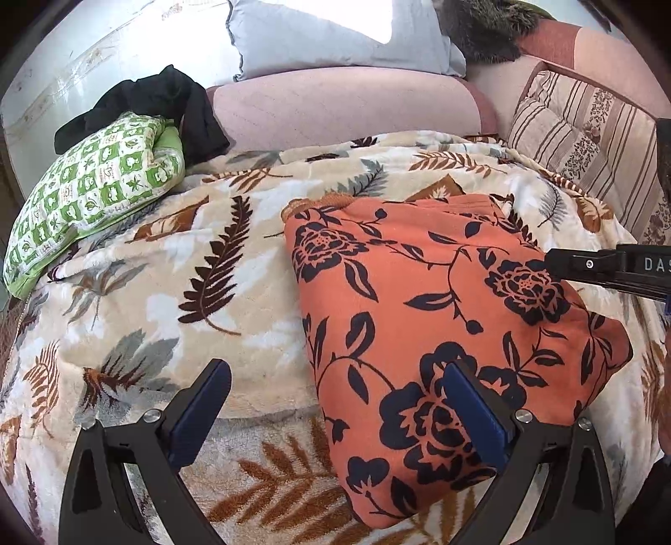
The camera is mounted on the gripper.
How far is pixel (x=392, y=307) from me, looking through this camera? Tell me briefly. Pixel (x=392, y=307) is at a depth of 15.0 centimetres.
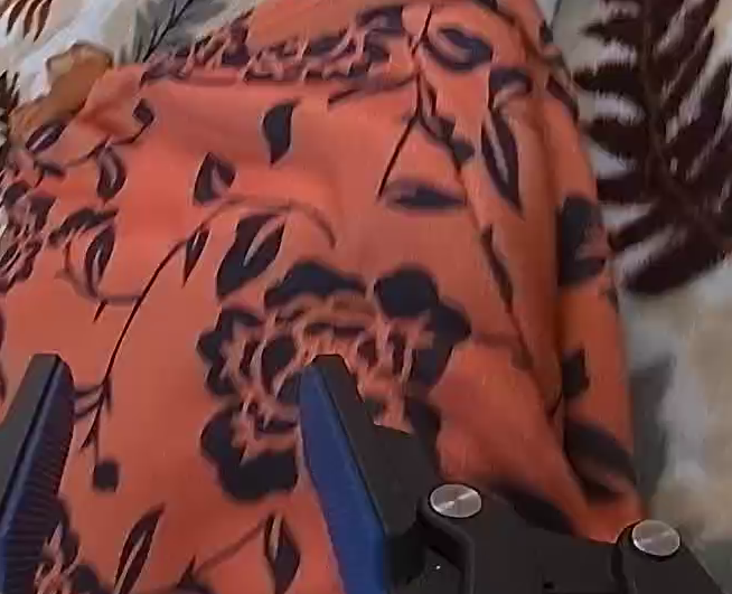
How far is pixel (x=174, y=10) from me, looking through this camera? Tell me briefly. Pixel (x=174, y=10) is at a depth of 34.2 centimetres.
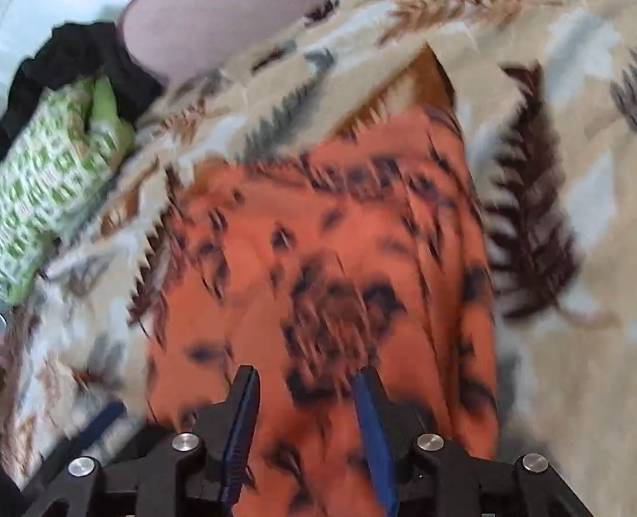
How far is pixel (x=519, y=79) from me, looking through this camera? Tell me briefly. Pixel (x=519, y=79) is at a depth of 22.0 centimetres.
